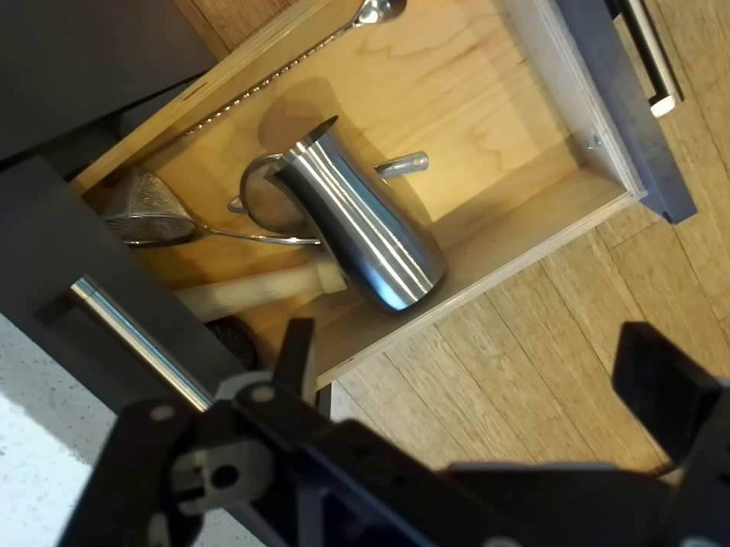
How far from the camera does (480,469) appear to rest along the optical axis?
0.094 meters

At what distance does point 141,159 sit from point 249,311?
0.181 m

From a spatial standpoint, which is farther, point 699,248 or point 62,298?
point 699,248

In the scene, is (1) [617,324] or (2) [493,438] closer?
(1) [617,324]

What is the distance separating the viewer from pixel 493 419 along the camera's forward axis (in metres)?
1.497

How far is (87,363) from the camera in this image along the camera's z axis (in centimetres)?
29.5

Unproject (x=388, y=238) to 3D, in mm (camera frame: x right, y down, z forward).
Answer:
(20, -30, 471)

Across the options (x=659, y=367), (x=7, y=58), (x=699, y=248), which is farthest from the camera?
(x=699, y=248)

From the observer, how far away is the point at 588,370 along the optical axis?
1444 mm

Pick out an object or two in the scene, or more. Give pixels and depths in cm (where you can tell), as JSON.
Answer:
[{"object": "sieve", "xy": [149, 210], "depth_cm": 46.0}, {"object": "long spoon", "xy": [378, 11]}, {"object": "pale wooden handle", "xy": [262, 288], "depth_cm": 53.0}, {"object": "cocktail shaker", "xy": [365, 220], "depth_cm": 46.3}]

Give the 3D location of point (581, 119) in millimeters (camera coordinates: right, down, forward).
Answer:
(171, -122, 444)

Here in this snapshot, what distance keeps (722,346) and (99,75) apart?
1.511 meters

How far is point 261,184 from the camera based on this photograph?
1.696ft

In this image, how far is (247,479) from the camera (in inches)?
4.56

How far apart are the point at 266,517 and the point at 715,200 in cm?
140.3

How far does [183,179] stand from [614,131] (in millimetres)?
367

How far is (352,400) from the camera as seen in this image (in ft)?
4.764

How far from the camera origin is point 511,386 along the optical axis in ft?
4.761
